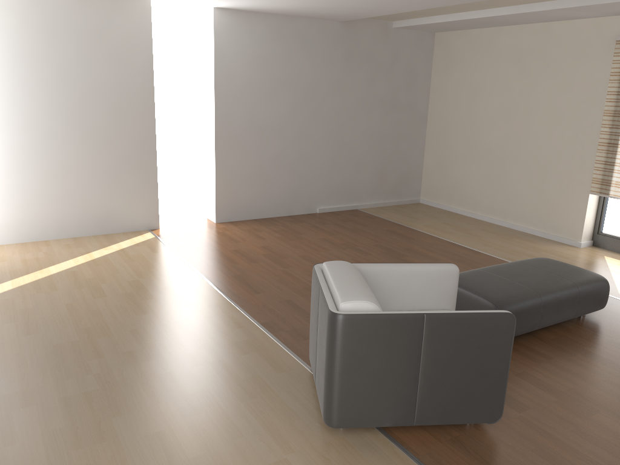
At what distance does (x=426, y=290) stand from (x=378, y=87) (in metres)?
4.85

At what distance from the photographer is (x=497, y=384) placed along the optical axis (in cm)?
267

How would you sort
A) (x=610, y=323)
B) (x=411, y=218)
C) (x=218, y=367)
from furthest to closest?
1. (x=411, y=218)
2. (x=610, y=323)
3. (x=218, y=367)

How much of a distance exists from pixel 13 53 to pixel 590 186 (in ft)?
20.3

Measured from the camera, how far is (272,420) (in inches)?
109

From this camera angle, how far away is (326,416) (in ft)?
8.68

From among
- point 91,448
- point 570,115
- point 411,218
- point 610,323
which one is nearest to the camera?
point 91,448

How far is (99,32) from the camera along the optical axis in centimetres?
551

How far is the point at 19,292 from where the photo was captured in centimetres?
431

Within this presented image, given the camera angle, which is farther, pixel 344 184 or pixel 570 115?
pixel 344 184

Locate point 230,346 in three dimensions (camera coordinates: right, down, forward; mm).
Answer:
(-525, 753, 3541)

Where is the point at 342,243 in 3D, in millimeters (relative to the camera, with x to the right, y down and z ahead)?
(369, 125, 6007)

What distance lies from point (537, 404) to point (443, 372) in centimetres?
79

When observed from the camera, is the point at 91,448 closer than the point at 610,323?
Yes

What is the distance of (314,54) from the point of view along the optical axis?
22.5 feet

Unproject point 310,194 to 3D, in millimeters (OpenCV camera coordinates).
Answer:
(12, -517, 7334)

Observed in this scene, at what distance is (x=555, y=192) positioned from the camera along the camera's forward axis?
6.41 metres

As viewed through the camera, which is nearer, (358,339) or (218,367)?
(358,339)

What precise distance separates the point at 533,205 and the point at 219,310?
14.5 feet

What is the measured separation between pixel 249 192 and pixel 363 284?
4283mm

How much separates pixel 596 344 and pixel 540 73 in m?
3.84

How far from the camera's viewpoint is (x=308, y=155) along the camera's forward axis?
7.16 meters

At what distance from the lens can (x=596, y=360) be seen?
354 centimetres
